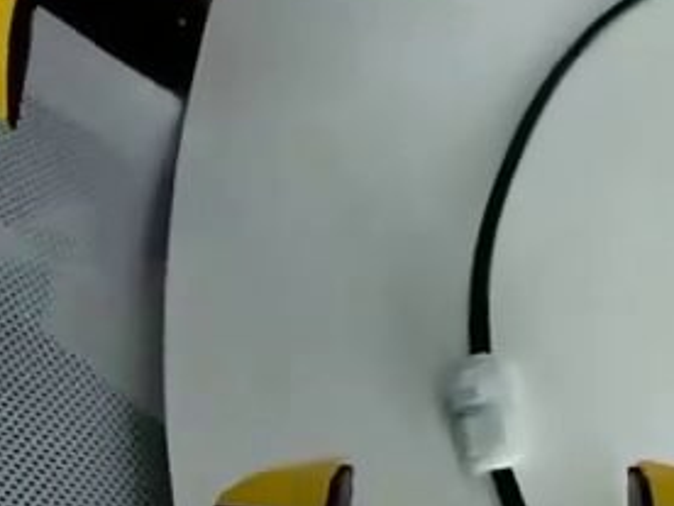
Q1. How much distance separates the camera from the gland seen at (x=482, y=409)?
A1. 0.131 metres

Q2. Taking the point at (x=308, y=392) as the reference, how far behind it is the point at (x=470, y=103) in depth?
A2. 0.039 metres

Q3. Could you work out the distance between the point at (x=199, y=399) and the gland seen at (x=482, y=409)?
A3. 0.110 metres

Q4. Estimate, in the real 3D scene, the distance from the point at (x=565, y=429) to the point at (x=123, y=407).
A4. 0.179 metres

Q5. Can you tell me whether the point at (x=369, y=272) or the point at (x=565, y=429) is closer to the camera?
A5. The point at (x=565, y=429)

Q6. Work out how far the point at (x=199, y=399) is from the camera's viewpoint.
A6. 0.189 metres

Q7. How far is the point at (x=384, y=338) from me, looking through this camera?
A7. 0.172 metres

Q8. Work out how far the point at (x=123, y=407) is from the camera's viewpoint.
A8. 0.210 metres

